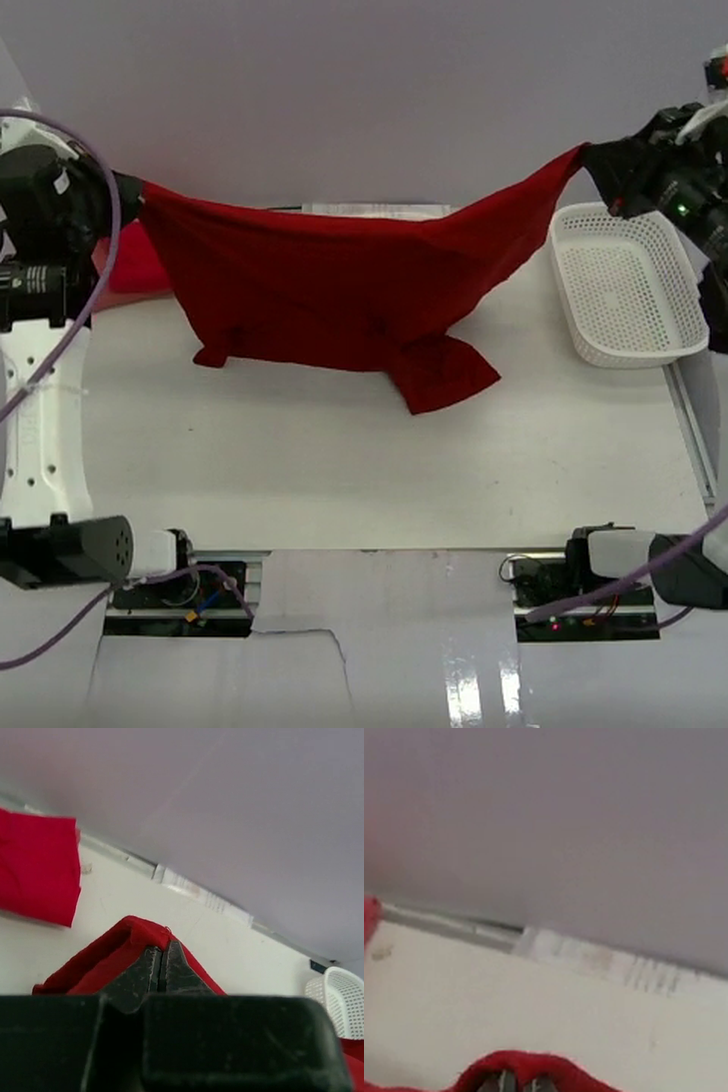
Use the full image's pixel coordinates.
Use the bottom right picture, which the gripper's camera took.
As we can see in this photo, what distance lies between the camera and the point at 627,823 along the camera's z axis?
0.731 meters

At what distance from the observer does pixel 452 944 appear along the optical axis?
3.034 feet

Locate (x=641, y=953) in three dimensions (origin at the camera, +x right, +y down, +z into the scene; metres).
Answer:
(0.117, 0.054, 0.866)

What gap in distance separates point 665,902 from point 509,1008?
0.711 ft

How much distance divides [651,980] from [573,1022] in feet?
0.359

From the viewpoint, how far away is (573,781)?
726mm

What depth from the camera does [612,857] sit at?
0.776 m

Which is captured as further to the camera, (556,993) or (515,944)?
(515,944)

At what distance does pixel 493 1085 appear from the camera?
0.125 m

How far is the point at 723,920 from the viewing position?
0.763 metres

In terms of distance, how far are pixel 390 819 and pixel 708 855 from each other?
40.9 cm

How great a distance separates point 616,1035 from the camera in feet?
2.544

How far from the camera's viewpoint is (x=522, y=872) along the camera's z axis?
0.863 m

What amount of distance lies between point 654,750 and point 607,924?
0.851ft

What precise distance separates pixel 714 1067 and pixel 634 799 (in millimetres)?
285

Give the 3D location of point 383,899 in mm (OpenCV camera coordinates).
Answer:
(-236, -14, 1044)

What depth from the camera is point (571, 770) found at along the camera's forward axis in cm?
71.9

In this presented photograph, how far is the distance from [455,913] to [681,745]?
44.7 centimetres

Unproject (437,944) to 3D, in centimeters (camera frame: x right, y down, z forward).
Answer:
(-14.1, 4.6, 93.0)
